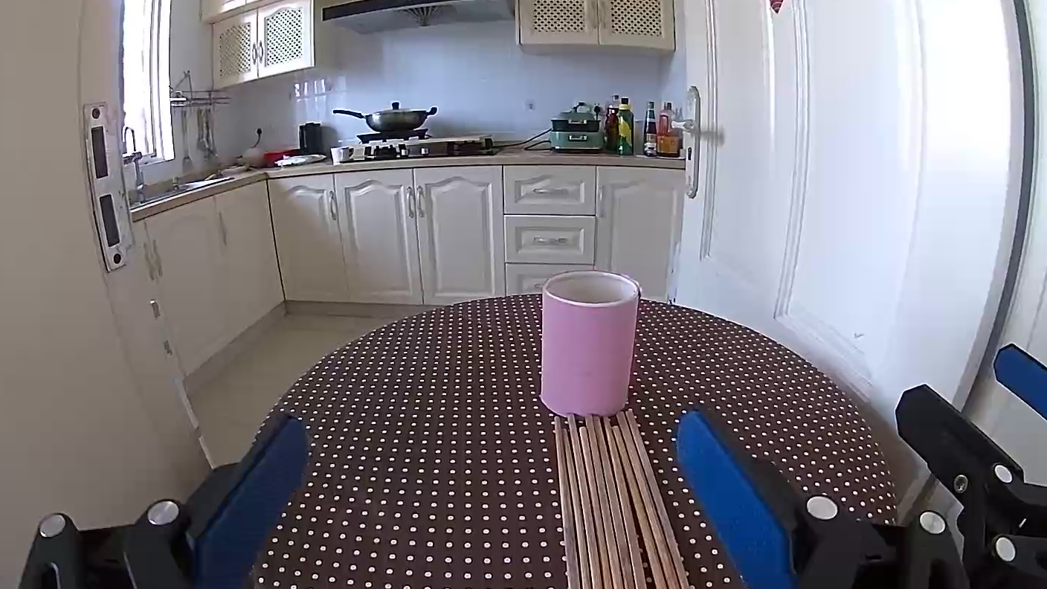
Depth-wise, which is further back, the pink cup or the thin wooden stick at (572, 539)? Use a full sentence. Seen from the camera, of the pink cup and the thin wooden stick at (572, 539) the further one is the pink cup.
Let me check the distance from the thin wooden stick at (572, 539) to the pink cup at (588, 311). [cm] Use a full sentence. distance from the thin wooden stick at (572, 539) to the pink cup at (588, 311) is roughly 16.4 centimeters
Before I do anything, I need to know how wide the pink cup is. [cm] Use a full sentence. For the pink cup, the width is 7.4 centimeters.
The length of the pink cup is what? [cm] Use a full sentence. A ruler laid along the pink cup would read about 12.2 centimeters.
